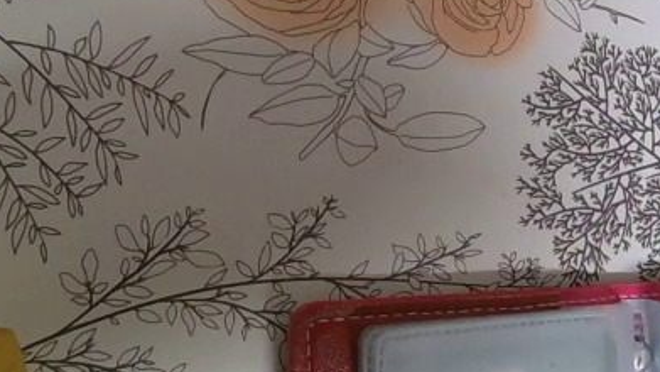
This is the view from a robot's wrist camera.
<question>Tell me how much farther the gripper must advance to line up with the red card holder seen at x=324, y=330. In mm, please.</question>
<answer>Around 23 mm</answer>
